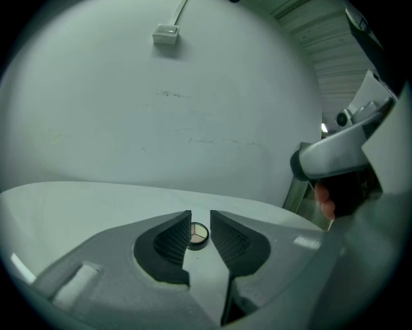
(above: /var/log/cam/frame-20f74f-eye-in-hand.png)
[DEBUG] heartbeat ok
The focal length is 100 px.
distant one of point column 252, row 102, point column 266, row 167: Point column 266, row 167.
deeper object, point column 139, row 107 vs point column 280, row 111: Point column 280, row 111.
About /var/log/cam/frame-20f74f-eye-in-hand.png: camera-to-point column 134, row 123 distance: 25 centimeters.
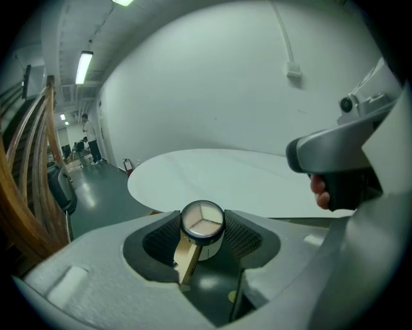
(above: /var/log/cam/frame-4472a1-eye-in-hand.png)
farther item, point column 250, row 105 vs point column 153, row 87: Point column 153, row 87.
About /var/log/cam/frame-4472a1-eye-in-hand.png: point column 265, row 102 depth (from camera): 48 centimeters.
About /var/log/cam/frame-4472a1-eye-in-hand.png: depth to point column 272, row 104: 47 centimeters.
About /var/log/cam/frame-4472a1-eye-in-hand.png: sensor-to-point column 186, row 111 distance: 70 centimeters.
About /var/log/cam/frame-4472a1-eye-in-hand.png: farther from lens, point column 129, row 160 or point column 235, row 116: Point column 129, row 160.
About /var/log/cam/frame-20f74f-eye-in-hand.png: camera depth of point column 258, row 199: 53 centimeters.
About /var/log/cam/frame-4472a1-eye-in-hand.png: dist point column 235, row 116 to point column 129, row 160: 164 centimeters.
